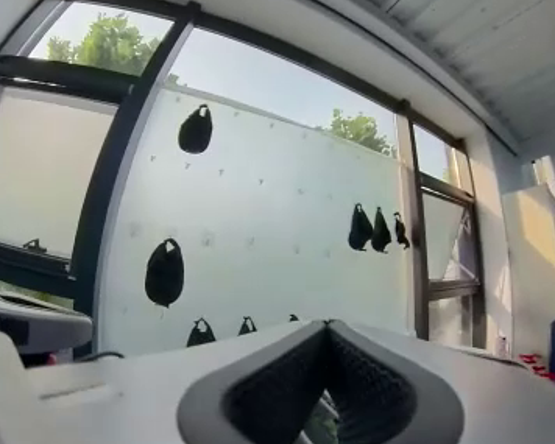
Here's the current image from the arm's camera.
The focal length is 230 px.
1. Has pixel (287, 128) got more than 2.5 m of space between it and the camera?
nope
